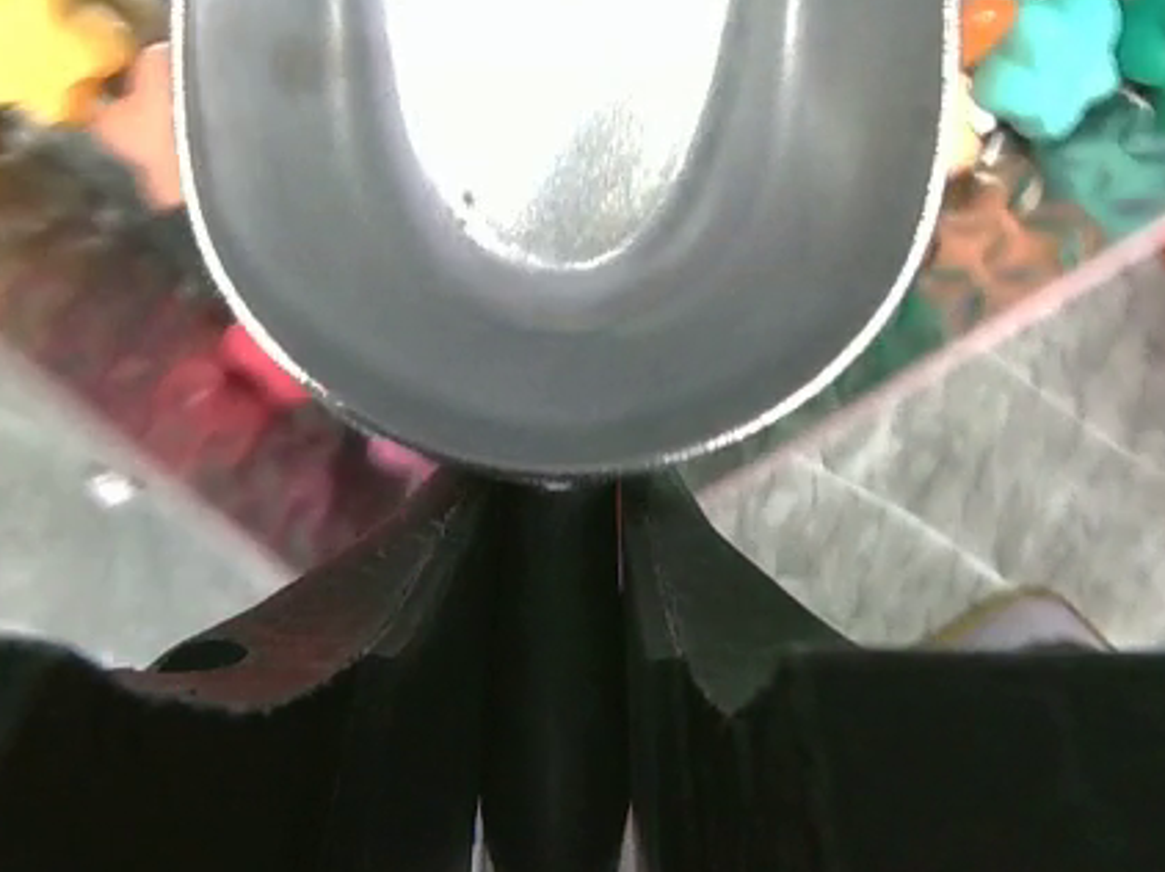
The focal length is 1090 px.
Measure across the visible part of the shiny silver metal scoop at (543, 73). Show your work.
Actual span ≈ 8.0 cm
Opposite edges: (178, 73), (948, 73)
Span in pixels = 948 - 178 = 770 px
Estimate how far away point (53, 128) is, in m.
0.171
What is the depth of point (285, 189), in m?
0.120
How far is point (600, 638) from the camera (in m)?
0.114
